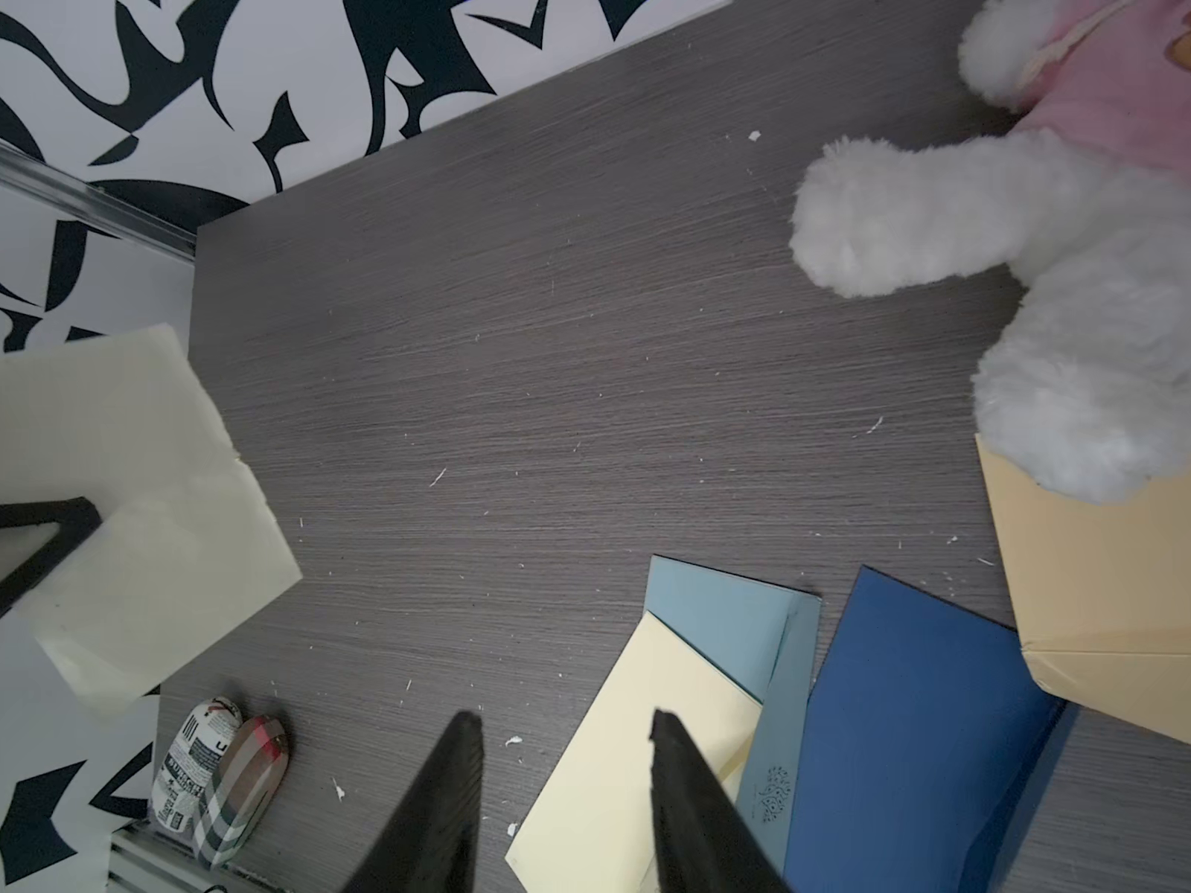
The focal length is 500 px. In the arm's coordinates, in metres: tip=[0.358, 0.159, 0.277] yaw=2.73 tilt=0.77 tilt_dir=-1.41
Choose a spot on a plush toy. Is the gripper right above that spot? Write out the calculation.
Plush toy: pixel (1139, 199)
Spot straight below the gripper: (765, 597)
Gap right in the picture ~ 0.163 m
Gap up in the picture ~ 0.163 m
Picture right, in the arm's axes = (cos(yaw), sin(yaw)) = (cos(2.73), sin(2.73)) = (-0.916, 0.400)
Picture up, in the arm's axes = (-sin(yaw), cos(yaw)) = (-0.400, -0.916)
Move = gap right * picture right + gap up * picture up = 0.163 * (-0.916, 0.400) + 0.163 * (-0.400, -0.916) = (-0.215, -0.084) m
New position = tip + move = (0.358, 0.159) + (-0.215, -0.084) = (0.143, 0.075) m
Length of the move = sqrt((-0.215)**2 + (-0.084)**2) = 0.231 m
Lined up (within 0.02 m)? 0.231 >= 0.02, so no
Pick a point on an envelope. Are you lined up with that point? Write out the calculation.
Envelope: pixel (1163, 590)
Spot straight below the gripper: (765, 597)
Gap right in the picture ~ 0.181 m
Gap up in the picture ~ 0.013 m
Picture right, in the arm's axes = (cos(yaw), sin(yaw)) = (cos(2.73), sin(2.73)) = (-0.916, 0.400)
Picture up, in the arm's axes = (-sin(yaw), cos(yaw)) = (-0.400, -0.916)
Move = gap right * picture right + gap up * picture up = 0.181 * (-0.916, 0.400) + 0.013 * (-0.400, -0.916) = (-0.171, 0.060) m
New position = tip + move = (0.358, 0.159) + (-0.171, 0.060) = (0.187, 0.219) m
Length of the move = sqrt((-0.171)**2 + 0.060**2) = 0.181 m
Lined up (within 0.02 m)? 0.181 >= 0.02, so no
